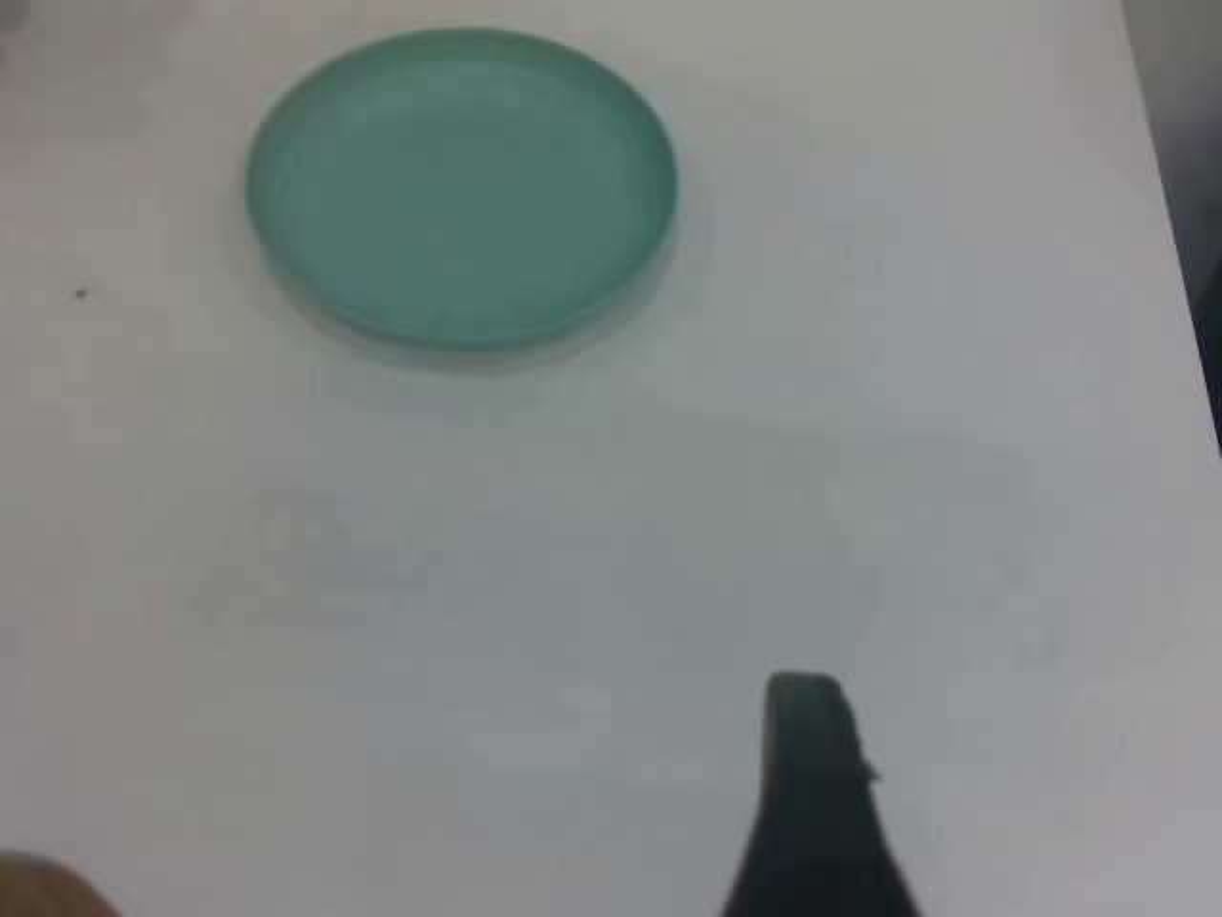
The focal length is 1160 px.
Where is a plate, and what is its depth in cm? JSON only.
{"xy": [463, 186], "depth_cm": 56.9}
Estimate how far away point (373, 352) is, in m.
0.52
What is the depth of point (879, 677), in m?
0.45
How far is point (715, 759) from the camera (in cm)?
43.3
